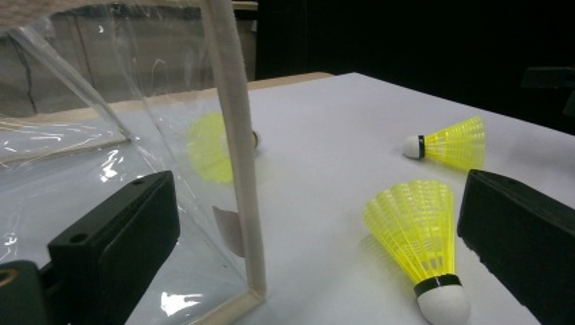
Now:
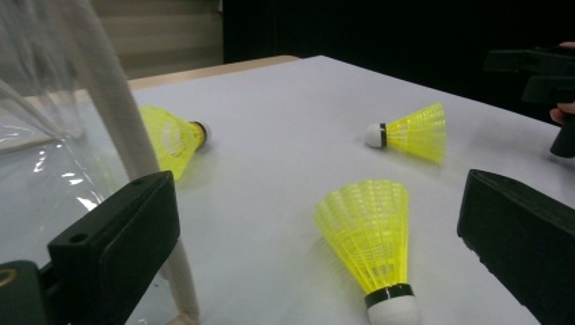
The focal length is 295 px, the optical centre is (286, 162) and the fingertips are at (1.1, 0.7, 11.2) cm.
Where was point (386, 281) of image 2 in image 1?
[435, 271]
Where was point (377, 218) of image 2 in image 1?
[426, 215]
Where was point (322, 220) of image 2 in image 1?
[372, 216]
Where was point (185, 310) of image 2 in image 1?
[254, 287]
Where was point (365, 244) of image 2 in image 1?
[415, 238]
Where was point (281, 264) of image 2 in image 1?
[333, 256]
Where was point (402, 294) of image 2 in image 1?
[450, 283]
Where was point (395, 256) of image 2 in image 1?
[443, 249]
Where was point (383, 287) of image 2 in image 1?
[432, 276]
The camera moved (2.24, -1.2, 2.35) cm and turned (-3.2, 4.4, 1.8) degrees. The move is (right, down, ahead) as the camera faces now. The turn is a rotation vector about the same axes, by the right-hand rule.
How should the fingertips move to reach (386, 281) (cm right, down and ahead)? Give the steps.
In image 1: (435, 271)
Lens distortion: small
Without the rotation = (435, 271) rotated by (3.2, -4.4, -1.8) degrees = (408, 245)
Shift in y = 245 - 281 = -36 px
Pixels from centre = 245 - 162 = 83 px
Depth = (focal length * move down - pixels from centre * move ahead) / shift = (295 * (-1.2) - 83 * 2.35) / (-36) = (-354 - 195.05) / (-36) = -549.05 / (-36) = 15.3 cm
Right of the camera = (x - centre x) * depth / focal length = (386 - 286) * 15.3 / 295 = 5.2 cm
Down from the camera = (y - centre y) * depth / focal length = (281 - 162) * 15.3 / 295 = 6.2 cm
Offset = (right, down, depth) - fingertips = (5.2, 6.2, 15.3) - (1.1, 0.7, 11.2) = (4.1, 5.5, 4.1) cm
Between the fingers? no
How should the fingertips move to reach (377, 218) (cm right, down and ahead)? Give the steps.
In image 1: (426, 215)
Lens distortion: small
Without the rotation = (426, 215) rotated by (3.2, -4.4, -1.8) degrees = (399, 193)
Shift in y = 193 - 218 = -25 px
Pixels from centre = 193 - 162 = 31 px
Depth = (focal length * move down - pixels from centre * move ahead) / shift = (295 * (-1.2) - 31 * 2.35) / (-25) = (-354 - 72.85) / (-25) = -426.85 / (-25) = 17.1 cm
Right of the camera = (x - centre x) * depth / focal length = (377 - 286) * 17.1 / 295 = 5.3 cm
Down from the camera = (y - centre y) * depth / focal length = (218 - 162) * 17.1 / 295 = 3.2 cm
Offset = (right, down, depth) - fingertips = (5.3, 3.2, 17.1) - (1.1, 0.7, 11.2) = (4.2, 2.5, 5.9) cm
Between the fingers? no
